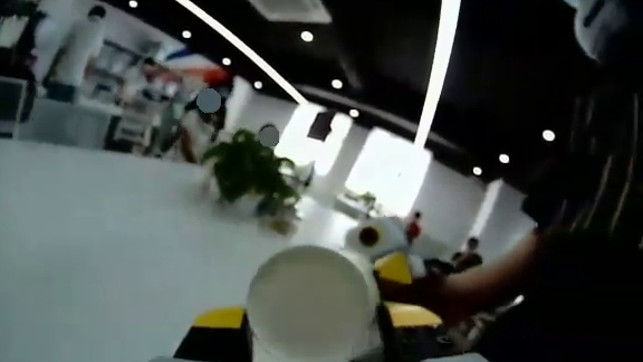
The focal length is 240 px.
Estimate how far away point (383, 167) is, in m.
5.343
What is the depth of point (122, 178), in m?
0.629
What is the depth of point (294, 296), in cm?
9.8
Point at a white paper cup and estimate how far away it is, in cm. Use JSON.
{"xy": [312, 299], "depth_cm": 9.7}
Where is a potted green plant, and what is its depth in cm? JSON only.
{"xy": [247, 168], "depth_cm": 76.3}
